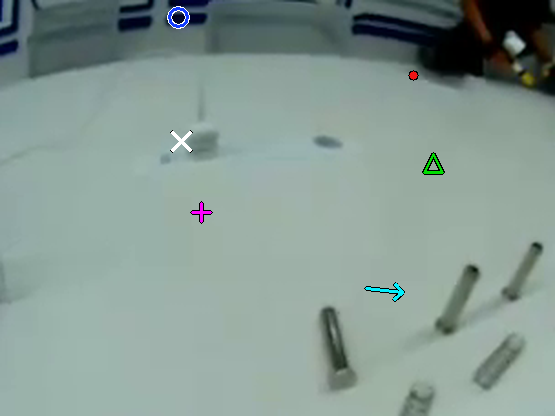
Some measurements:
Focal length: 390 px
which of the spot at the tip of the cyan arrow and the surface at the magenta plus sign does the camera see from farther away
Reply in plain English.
For the spot at the tip of the cyan arrow versus the surface at the magenta plus sign, the deeper object is the surface at the magenta plus sign.
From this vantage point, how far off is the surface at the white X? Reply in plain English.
The distance between the lens and the surface at the white X is 48.4 cm.
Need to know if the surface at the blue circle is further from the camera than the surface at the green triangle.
yes
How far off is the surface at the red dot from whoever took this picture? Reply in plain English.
Measured from the camera, the surface at the red dot is 100.7 cm away.
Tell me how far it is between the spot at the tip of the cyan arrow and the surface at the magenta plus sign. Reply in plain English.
As the crow flies, the spot at the tip of the cyan arrow to the surface at the magenta plus sign is 19.3 cm.
